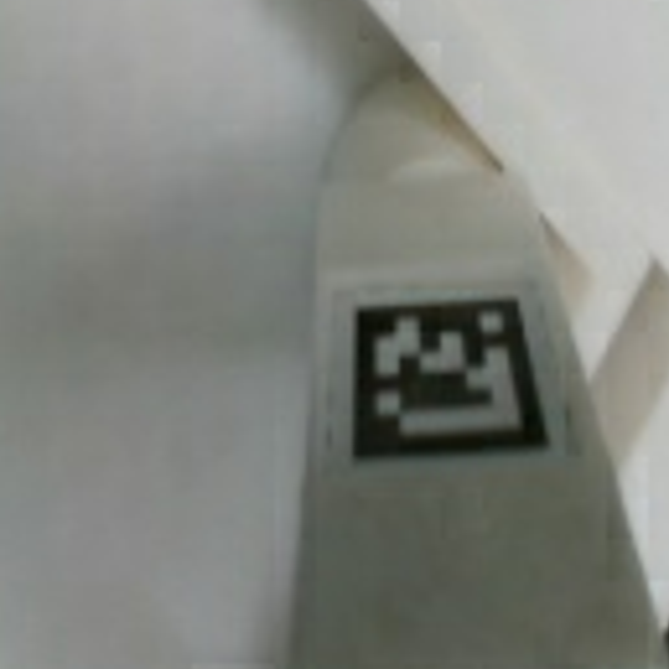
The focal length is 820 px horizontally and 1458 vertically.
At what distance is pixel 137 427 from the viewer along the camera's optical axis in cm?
16.6

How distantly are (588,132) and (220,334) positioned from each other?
0.243 ft

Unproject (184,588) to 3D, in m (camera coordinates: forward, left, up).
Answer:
(0.176, 0.031, -0.030)

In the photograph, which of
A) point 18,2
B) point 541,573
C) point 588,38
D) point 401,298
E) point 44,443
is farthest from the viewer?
point 44,443

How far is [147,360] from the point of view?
0.162m

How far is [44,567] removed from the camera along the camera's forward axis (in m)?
0.174

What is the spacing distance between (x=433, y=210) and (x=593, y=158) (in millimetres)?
33

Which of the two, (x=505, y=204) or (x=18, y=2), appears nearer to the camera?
(x=505, y=204)

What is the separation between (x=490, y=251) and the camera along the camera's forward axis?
9.8 centimetres

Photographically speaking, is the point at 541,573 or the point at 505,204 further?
the point at 505,204

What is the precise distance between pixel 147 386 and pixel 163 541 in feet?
0.068

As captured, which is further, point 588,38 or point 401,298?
point 588,38

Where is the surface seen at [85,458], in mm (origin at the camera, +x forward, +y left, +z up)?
(168, 49, -14)

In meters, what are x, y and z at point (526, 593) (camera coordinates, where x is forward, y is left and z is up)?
(0.067, -0.016, -0.012)

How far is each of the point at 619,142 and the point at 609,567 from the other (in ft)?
0.210

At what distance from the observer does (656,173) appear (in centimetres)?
12.4

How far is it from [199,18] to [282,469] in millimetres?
54

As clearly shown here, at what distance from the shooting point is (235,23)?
0.144 metres

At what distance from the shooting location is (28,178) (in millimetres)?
152

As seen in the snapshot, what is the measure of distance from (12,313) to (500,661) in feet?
0.397

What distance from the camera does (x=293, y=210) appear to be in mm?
154

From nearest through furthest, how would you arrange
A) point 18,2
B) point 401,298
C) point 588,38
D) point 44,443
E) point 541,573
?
point 541,573 → point 401,298 → point 588,38 → point 18,2 → point 44,443

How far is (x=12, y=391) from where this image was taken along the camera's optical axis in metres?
0.164
